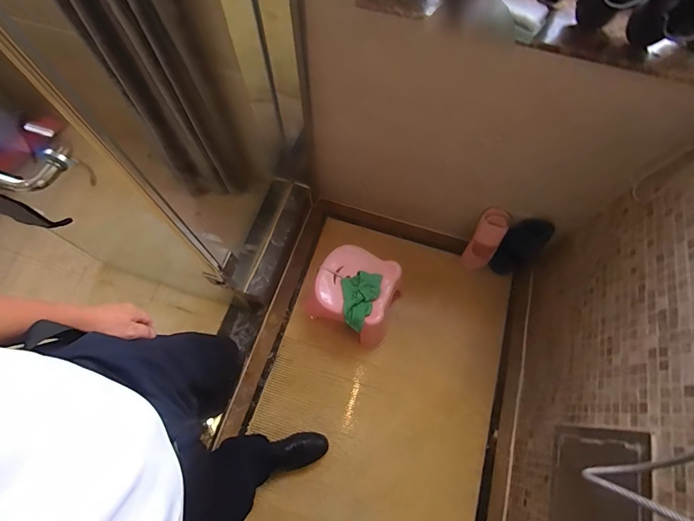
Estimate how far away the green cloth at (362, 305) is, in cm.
114.8
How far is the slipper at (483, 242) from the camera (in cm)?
131.6
